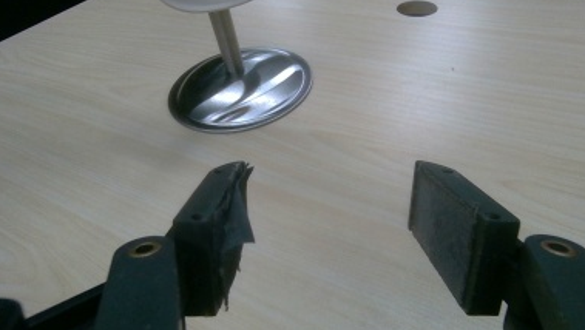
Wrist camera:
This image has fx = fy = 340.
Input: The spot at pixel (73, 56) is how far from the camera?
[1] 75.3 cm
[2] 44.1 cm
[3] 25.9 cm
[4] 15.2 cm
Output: 2
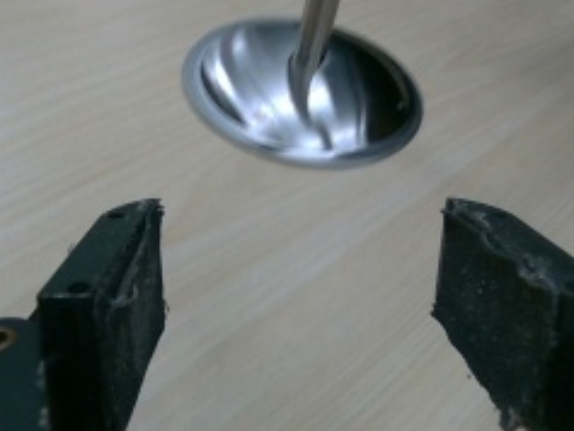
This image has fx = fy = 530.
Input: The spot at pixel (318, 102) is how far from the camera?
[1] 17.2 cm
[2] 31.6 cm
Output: 2
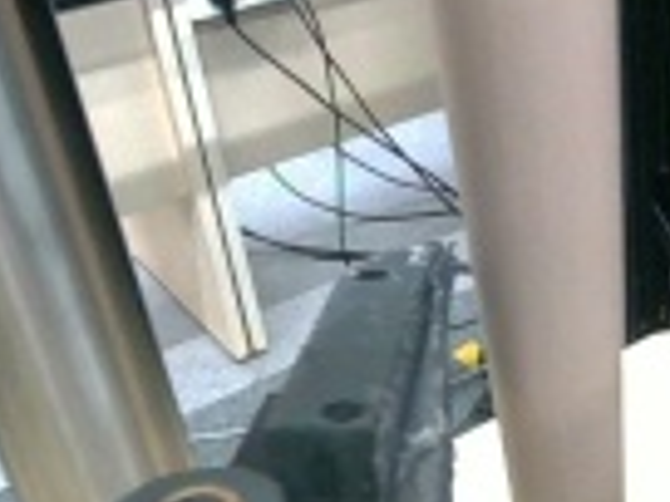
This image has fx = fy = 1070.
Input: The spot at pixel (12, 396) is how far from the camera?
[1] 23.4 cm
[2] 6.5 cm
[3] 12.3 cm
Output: 3
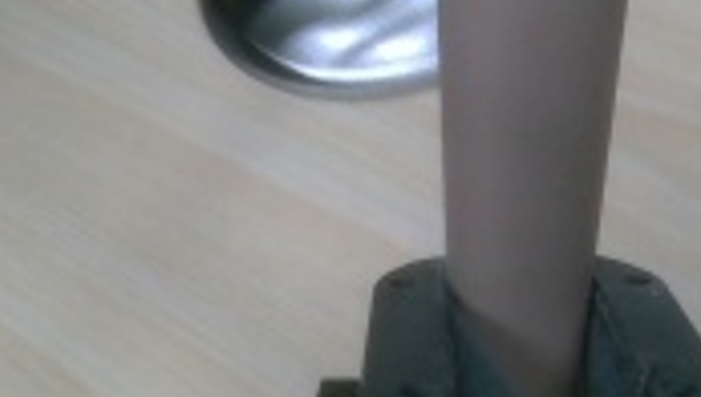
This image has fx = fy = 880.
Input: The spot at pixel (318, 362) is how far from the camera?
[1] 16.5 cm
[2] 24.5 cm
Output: 2
